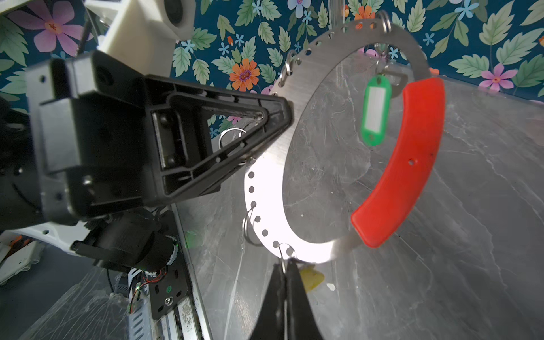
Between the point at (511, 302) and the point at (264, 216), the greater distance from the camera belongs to the point at (511, 302).
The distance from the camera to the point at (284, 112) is 10.5 cm.
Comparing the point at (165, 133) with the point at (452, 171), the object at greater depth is the point at (452, 171).
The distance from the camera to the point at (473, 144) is 36.2 cm.
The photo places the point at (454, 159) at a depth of 35.5 cm.
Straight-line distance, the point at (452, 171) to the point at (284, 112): 38.6 cm.
